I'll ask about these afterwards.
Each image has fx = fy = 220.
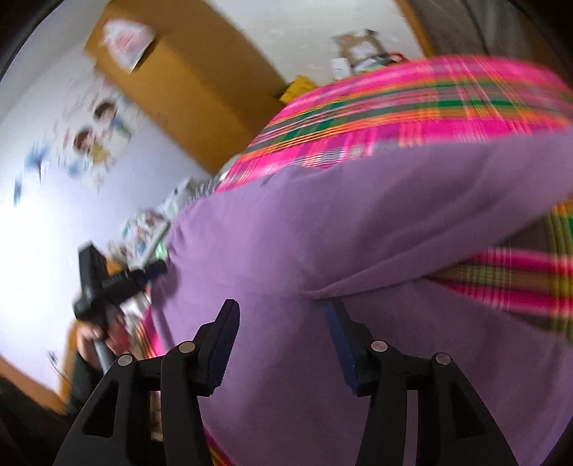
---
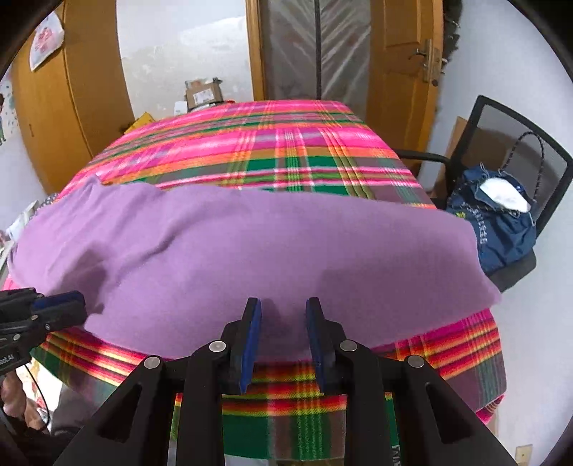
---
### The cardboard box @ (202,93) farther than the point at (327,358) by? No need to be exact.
Close to 976 mm.

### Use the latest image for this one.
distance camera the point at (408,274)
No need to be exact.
Approximately 144 mm.

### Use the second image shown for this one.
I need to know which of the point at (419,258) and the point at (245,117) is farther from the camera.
The point at (245,117) is more distant.

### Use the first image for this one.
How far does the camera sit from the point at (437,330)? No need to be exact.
It's 95 mm away.

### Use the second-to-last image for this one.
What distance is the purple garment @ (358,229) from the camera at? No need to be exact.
154 mm from the camera.

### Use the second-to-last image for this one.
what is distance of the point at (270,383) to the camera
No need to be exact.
It's 140 mm away.

